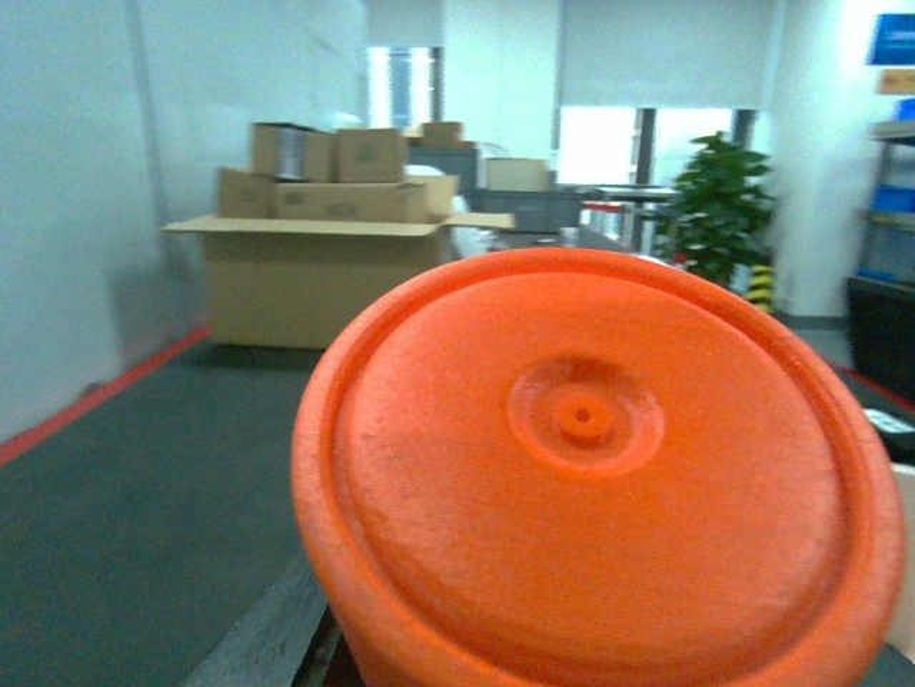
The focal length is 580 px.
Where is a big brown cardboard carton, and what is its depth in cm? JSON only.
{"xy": [369, 153], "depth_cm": 110.3}
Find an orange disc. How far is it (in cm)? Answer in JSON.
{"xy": [576, 471], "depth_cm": 6.7}
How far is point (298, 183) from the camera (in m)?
1.097
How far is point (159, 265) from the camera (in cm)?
112.4
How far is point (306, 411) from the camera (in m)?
0.068
